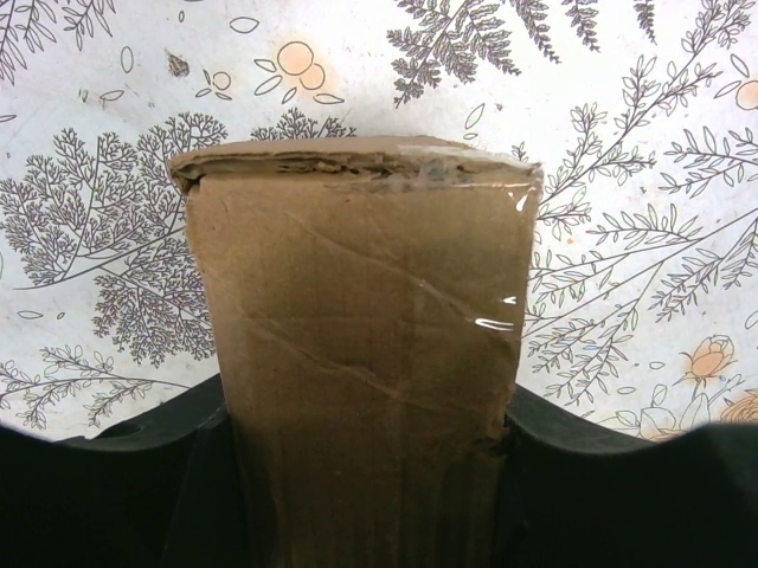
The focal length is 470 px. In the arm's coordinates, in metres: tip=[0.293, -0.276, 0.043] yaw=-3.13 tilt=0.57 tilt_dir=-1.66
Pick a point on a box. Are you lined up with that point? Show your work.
Box: at (364, 260)
Going straight down, the gripper lands at: (365, 344)
Offset right in the image ≈ -0.003 m
Offset up in the image ≈ 0.045 m
Image right, in the arm's axes = (cos(yaw), sin(yaw)) = (cos(-3.13), sin(-3.13)) = (-1.000, -0.012)
Image up, in the arm's axes = (-sin(yaw), cos(yaw)) = (0.012, -1.000)
Move = offset right × image right + offset up × image up = -0.003 × (-1.000, -0.012) + 0.045 × (0.012, -1.000) = (0.004, -0.045) m
New position = tip + move = (0.293, -0.276) + (0.004, -0.045) = (0.297, -0.321) m
Distance to move = √(0.004² + (-0.045)²) = 0.045 m
Lined up (within 0.02 m)? 0.045 ≥ 0.02, so no
